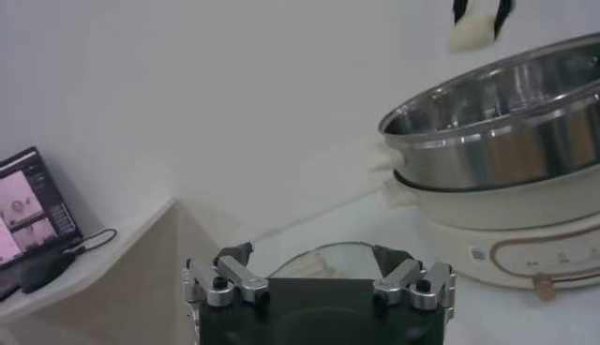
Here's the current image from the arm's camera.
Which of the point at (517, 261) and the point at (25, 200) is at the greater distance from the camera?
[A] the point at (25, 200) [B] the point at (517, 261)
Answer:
A
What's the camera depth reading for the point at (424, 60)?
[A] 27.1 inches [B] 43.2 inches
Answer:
A
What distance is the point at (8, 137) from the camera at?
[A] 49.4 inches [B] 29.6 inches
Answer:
B
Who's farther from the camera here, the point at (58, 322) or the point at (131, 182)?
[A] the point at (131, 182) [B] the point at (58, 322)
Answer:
B
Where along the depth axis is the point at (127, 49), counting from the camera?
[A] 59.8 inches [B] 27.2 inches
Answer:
B
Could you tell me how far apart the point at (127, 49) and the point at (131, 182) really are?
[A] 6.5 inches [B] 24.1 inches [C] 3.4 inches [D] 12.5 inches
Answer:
D
